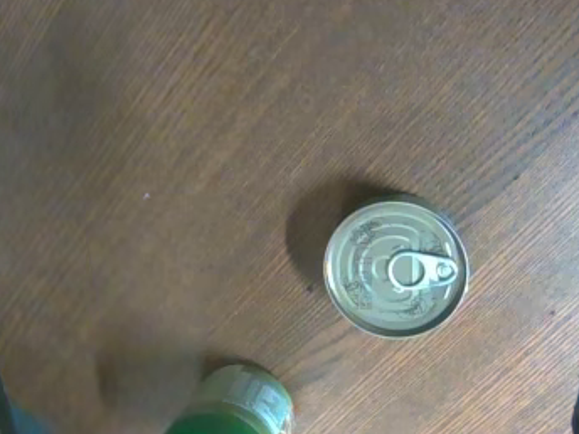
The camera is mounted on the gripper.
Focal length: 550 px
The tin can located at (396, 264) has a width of 7 centimetres.
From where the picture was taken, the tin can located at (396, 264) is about 29 centimetres away.
